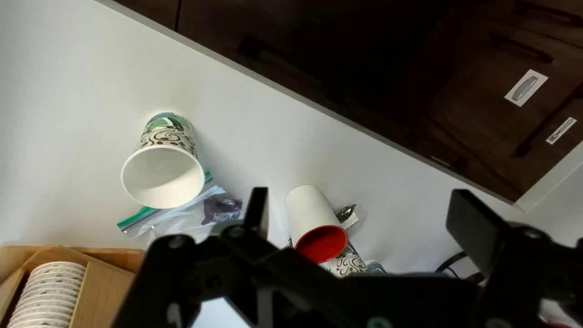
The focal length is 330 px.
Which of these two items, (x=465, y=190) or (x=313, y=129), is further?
(x=313, y=129)

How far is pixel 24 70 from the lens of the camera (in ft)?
1.266

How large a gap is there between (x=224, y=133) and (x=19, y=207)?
316 millimetres

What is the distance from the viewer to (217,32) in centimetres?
119.4

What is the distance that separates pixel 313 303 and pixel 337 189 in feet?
1.805

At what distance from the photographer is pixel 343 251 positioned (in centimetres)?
64.6

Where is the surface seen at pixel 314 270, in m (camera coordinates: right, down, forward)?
(0.006, 0.029, 0.091)

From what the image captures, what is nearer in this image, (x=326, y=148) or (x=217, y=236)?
(x=217, y=236)

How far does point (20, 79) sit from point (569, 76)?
2.098 metres

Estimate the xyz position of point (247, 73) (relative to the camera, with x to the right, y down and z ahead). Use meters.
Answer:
(-0.063, -0.126, 0.458)

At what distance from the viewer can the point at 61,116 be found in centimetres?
42.6

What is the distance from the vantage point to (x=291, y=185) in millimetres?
588

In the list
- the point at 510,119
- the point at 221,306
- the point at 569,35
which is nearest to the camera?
the point at 221,306

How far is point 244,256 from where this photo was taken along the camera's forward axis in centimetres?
10.3

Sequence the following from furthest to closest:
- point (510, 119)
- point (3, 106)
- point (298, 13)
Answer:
point (510, 119)
point (298, 13)
point (3, 106)

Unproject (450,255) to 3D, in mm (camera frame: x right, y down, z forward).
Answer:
(405, 234, 861)

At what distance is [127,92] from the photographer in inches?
16.79

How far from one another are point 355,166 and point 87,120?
418 millimetres

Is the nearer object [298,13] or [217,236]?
[217,236]

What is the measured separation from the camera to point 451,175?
691mm

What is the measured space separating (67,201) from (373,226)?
55.7 centimetres

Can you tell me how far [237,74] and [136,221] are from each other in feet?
0.959

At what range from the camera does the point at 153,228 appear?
22.04 inches
